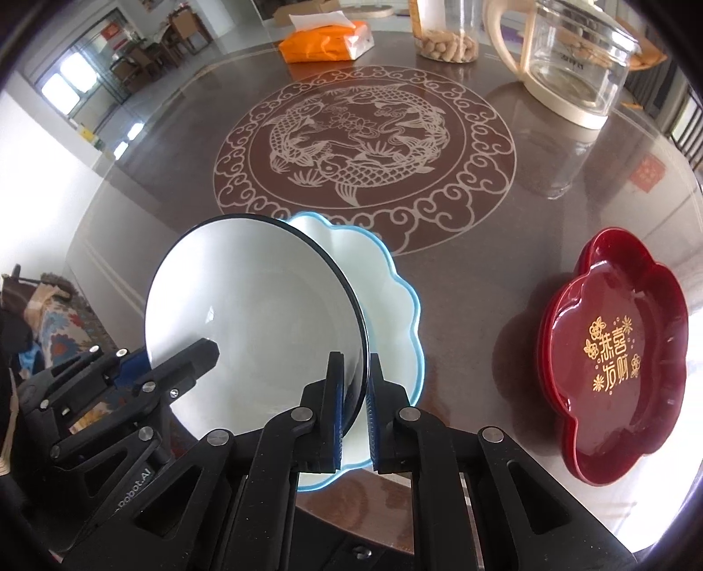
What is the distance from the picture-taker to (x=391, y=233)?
0.212 meters

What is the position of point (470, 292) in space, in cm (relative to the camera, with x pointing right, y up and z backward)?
(9.0, -0.1, -18.5)

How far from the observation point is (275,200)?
0.249 meters

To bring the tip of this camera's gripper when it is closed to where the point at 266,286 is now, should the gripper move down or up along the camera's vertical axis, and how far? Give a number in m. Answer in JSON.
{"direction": "up", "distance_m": 0.039}

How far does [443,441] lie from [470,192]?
0.211 meters

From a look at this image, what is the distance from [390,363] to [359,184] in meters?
0.164

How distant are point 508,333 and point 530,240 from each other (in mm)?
82

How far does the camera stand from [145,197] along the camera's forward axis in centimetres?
32.3

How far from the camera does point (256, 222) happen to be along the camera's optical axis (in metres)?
0.112

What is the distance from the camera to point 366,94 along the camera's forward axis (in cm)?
27.9

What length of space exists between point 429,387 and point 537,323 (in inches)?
3.78

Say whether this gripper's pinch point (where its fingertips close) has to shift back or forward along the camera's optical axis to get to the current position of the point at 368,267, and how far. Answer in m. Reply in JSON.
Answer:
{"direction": "forward", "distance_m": 0.031}

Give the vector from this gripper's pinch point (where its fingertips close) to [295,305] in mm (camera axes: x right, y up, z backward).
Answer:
(-26, 29, 0)

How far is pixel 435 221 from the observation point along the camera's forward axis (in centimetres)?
20.7

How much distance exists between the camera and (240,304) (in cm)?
13.2

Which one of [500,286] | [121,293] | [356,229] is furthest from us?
[121,293]

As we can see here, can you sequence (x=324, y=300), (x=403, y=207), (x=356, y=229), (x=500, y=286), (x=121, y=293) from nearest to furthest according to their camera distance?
(x=324, y=300) → (x=356, y=229) → (x=500, y=286) → (x=403, y=207) → (x=121, y=293)

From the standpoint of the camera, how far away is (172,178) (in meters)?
0.317

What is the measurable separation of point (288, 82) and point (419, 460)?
1.561ft

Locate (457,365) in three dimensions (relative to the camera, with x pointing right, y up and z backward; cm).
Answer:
(7.6, -5.2, -17.3)

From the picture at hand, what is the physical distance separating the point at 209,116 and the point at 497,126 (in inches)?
17.48

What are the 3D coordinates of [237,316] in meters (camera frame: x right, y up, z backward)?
(-0.057, -0.014, -0.133)

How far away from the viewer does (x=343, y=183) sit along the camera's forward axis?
23.8 centimetres

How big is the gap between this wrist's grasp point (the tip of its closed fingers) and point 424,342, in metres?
0.075

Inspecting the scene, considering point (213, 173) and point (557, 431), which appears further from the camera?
point (213, 173)

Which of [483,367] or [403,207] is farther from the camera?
[403,207]
